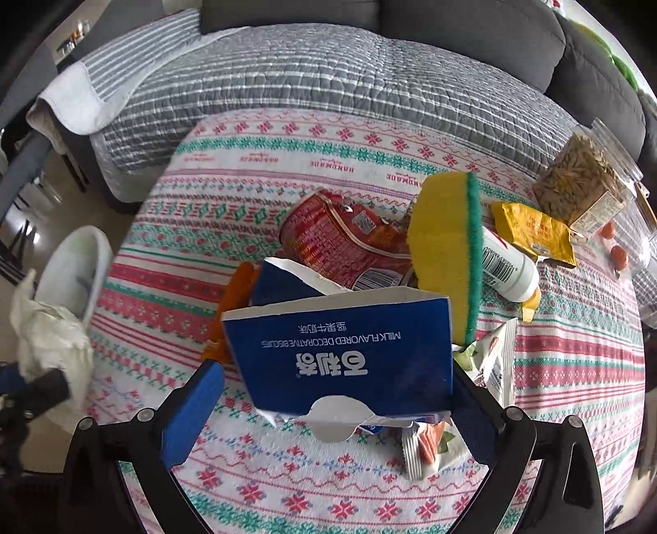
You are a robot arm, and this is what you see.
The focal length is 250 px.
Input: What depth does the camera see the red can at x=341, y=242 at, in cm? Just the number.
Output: 14.1
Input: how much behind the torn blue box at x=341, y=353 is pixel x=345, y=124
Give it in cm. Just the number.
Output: 13.9
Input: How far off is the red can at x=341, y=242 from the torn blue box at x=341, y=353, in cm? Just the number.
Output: 7.4
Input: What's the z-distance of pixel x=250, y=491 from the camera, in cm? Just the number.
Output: 11.2
